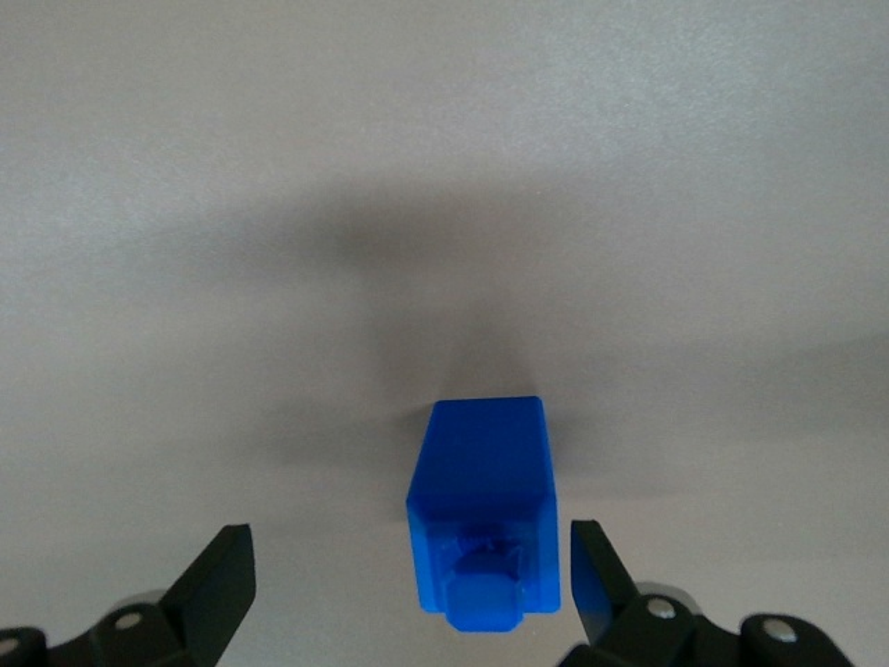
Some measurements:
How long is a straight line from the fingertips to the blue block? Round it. about 2 cm
